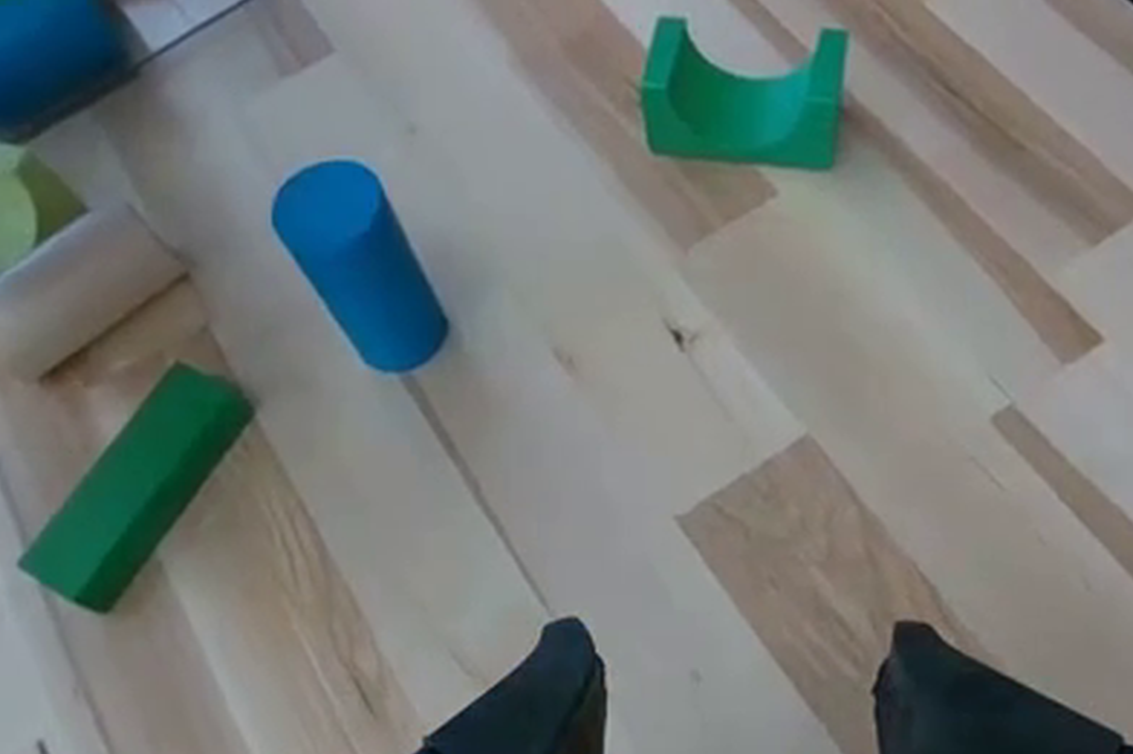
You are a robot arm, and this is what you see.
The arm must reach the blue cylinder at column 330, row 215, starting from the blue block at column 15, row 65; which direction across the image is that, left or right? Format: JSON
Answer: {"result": "right"}
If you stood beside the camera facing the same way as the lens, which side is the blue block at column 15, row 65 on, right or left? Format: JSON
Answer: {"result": "left"}
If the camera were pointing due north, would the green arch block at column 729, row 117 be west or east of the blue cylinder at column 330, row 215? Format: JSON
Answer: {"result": "east"}
